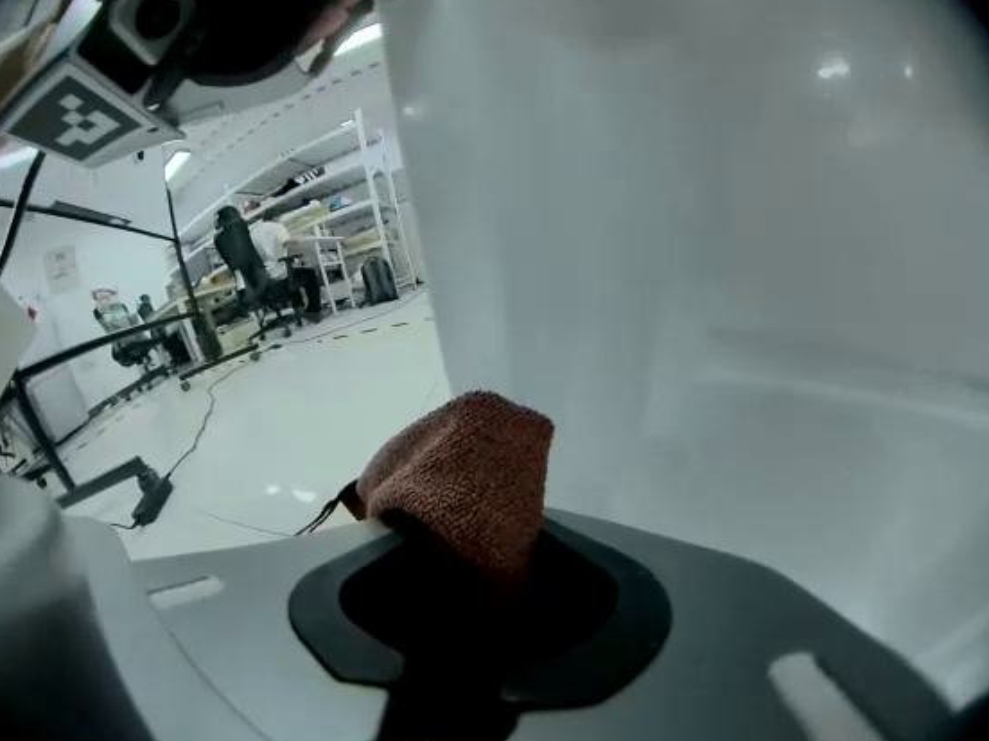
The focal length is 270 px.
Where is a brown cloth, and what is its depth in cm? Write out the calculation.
Pixel: (463, 470)
Edges: (434, 533), (500, 395)
Apparent span = sqrt((500 - 434)^2 + (533 - 395)^2) = 153 px
Physical span ≈ 4.8 cm
Distance = focal length * physical span / apparent span = 270 * 4.8 / 153 = 8.5 cm
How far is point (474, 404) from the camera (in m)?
0.09
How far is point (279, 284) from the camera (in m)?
1.91
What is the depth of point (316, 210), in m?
2.35
